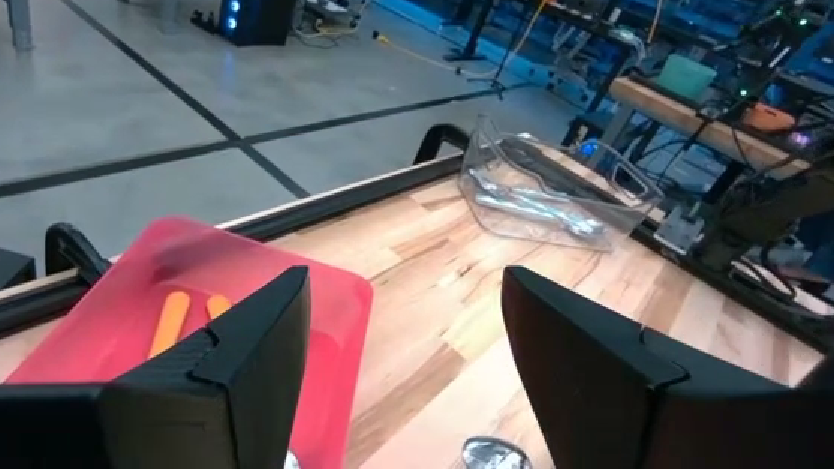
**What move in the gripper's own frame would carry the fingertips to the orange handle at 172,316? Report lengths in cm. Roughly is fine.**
16 cm left, 16 cm down, 23 cm forward

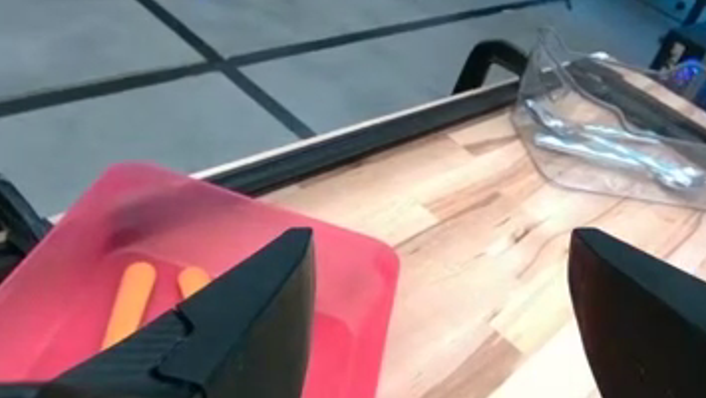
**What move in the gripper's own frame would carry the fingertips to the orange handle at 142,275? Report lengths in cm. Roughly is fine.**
16 cm left, 16 cm down, 25 cm forward

